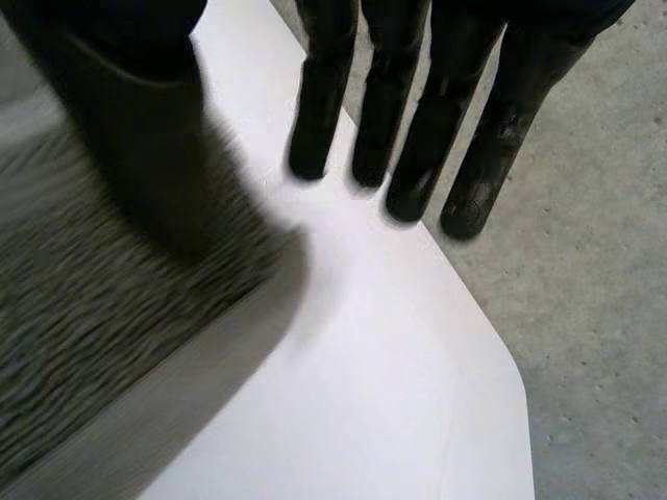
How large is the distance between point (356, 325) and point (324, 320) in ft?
0.10

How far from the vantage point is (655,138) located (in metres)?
0.39

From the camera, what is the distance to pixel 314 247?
0.882 feet

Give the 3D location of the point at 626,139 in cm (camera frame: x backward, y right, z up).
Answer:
(-40.3, 29.4, 10.7)

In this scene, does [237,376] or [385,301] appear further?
[385,301]

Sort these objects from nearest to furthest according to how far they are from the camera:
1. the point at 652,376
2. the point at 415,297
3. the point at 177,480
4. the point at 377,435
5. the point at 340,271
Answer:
the point at 177,480
the point at 377,435
the point at 340,271
the point at 415,297
the point at 652,376

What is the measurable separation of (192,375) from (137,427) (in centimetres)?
2.7

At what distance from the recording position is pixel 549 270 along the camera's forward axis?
46.9 centimetres

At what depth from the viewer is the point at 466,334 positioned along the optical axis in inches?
16.25

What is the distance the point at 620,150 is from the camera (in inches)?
16.06

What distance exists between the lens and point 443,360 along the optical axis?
1.085 feet

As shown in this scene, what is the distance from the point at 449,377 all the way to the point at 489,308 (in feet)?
0.71

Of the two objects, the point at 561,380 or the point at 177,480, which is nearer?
the point at 177,480

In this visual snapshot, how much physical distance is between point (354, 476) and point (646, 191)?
41.3 centimetres

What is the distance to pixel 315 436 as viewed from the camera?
7.12 inches

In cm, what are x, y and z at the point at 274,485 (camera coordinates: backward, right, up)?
(-15.3, -2.1, -9.0)

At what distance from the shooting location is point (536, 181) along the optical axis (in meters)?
0.45

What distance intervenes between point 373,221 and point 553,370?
0.32 metres

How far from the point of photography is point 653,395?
467 millimetres

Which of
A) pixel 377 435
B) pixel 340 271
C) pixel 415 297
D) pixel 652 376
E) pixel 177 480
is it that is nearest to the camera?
pixel 177 480

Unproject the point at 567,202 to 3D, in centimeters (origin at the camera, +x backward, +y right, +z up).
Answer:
(-44.1, 25.7, 4.8)

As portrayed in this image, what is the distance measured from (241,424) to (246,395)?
1.2 cm

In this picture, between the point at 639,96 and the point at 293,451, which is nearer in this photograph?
the point at 293,451
